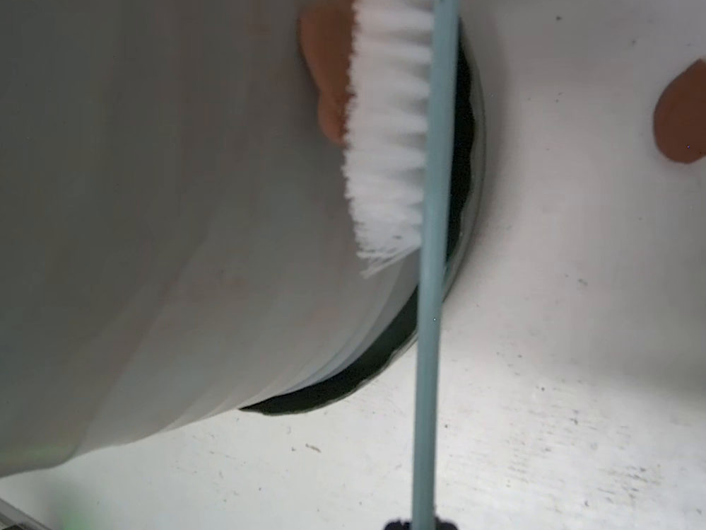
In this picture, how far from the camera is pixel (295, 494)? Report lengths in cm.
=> ~24.0 cm
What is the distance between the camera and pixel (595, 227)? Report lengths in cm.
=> ~16.2 cm
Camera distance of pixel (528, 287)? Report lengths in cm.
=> ~17.6 cm
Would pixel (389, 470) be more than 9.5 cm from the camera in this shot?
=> Yes
